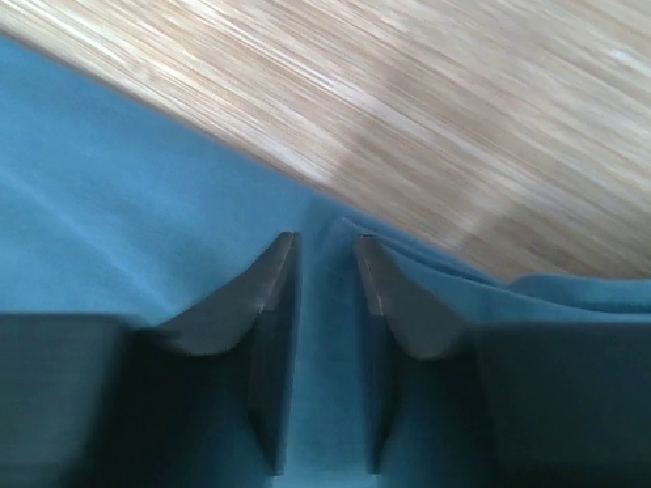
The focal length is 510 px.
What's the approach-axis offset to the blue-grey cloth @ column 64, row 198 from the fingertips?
~0.029 m
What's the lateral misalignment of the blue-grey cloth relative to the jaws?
0.092 m to the left
